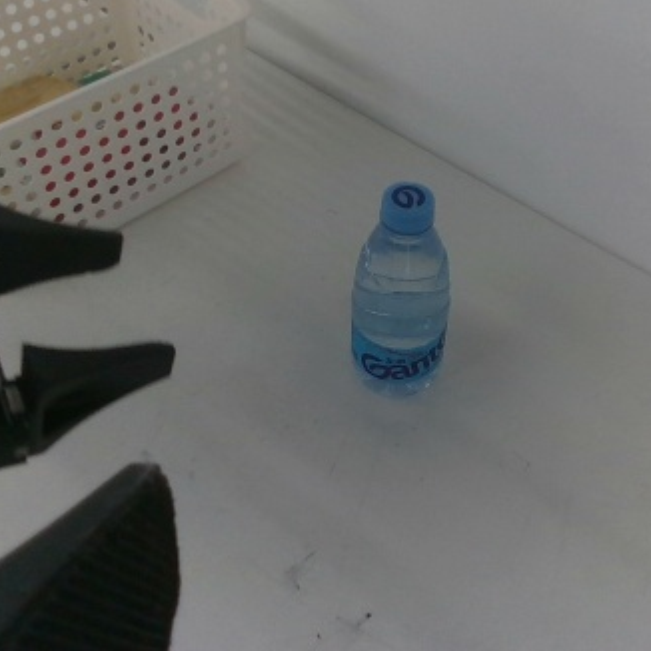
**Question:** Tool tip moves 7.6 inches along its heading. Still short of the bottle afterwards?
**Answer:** Yes

